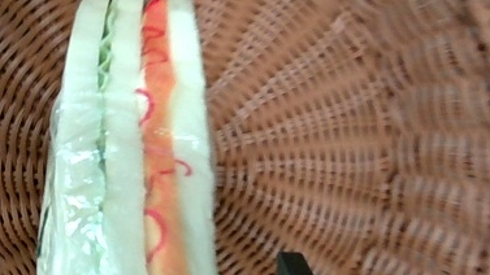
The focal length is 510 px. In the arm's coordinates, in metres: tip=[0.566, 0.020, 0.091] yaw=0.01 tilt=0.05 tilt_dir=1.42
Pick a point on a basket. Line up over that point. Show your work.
Basket: pixel (364, 42)
Going straight down, the gripper lands at: (135, 261)
Error right in the picture ≈ 0.103 m
Error up in the picture ≈ 0.070 m
Picture right, in the arm's axes = (cos(yaw), sin(yaw)) = (cos(0.01), sin(0.01)) = (1.000, 0.010)
Picture up, in the arm's axes = (-sin(yaw), cos(yaw)) = (-0.010, 1.000)
Move = error right · picture right + error up · picture up = 0.103 · (1.000, 0.010) + 0.070 · (-0.010, 1.000) = (0.102, 0.071) m
New position = tip + move = (0.566, 0.020) + (0.102, 0.071) = (0.668, 0.091) m
Distance to move = √(0.102² + 0.071²) = 0.124 m
Lined up before moving (within 0.02 m)? 0.124 ≥ 0.02, so no
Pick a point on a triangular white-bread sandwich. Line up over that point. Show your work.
Triangular white-bread sandwich: pixel (133, 210)
Going straight down, the gripper lands at: (135, 261)
Error right in the picture ≈ 0.000 m
Error up in the picture ≈ 0.022 m
Picture right, in the arm's axes = (cos(yaw), sin(yaw)) = (cos(0.01), sin(0.01)) = (1.000, 0.010)
Picture up, in the arm's axes = (-sin(yaw), cos(yaw)) = (-0.010, 1.000)
Move = error right · picture right + error up · picture up = 0.000 · (1.000, 0.010) + 0.022 · (-0.010, 1.000) = (0.000, 0.022) m
New position = tip + move = (0.566, 0.020) + (0.000, 0.022) = (0.566, 0.042) m
Distance to move = √(0.000² + 0.022²) = 0.022 m
Lined up before moving (within 0.02 m)? 0.022 ≥ 0.02, so no
